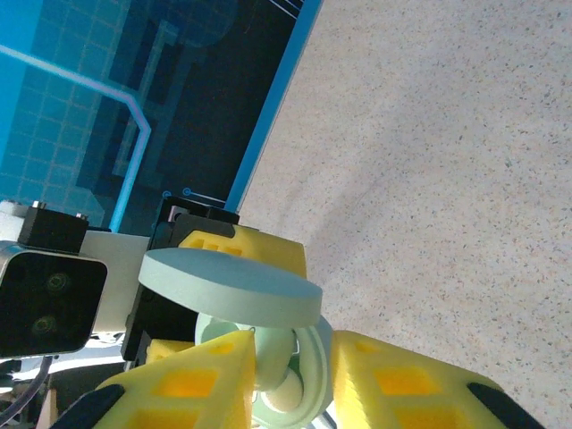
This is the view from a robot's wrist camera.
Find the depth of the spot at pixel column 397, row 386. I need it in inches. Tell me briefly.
The camera sees the spot at pixel column 397, row 386 at a depth of 2.7 in.
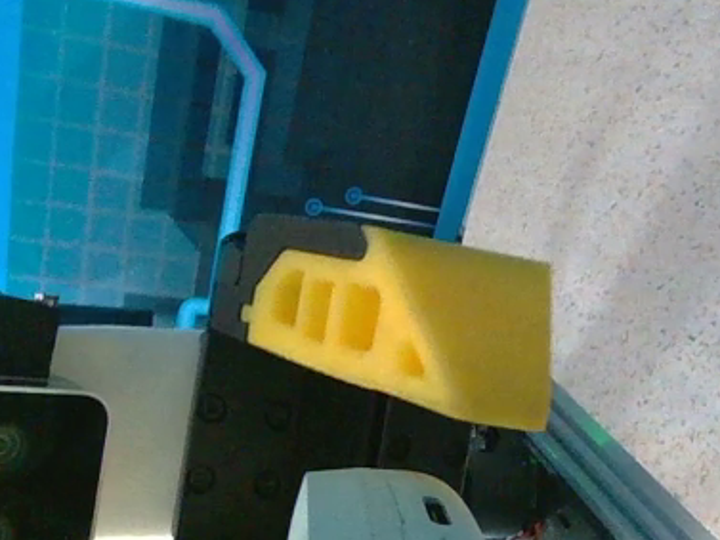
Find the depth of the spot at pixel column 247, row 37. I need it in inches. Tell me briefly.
The camera sees the spot at pixel column 247, row 37 at a depth of 27.5 in.
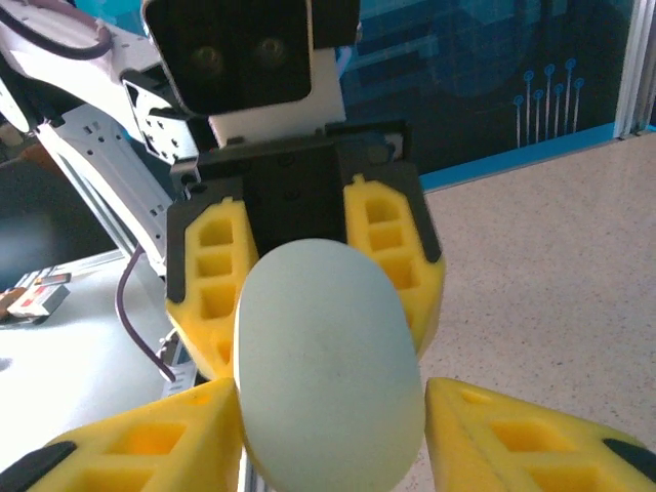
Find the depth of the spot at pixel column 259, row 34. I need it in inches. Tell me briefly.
The camera sees the spot at pixel column 259, row 34 at a depth of 4.3 in.
